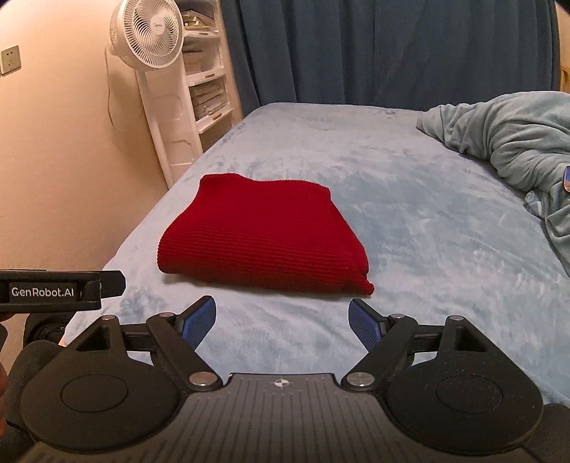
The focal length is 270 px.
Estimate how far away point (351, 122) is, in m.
1.051
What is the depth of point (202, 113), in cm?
115.6
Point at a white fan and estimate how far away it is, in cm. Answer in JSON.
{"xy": [147, 29], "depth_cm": 57.7}
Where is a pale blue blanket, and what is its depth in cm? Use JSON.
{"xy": [450, 240], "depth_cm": 44.3}
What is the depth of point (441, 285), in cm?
36.5
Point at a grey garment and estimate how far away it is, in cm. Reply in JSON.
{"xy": [497, 135], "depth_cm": 56.1}
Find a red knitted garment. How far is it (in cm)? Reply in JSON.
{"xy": [281, 235], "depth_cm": 37.5}
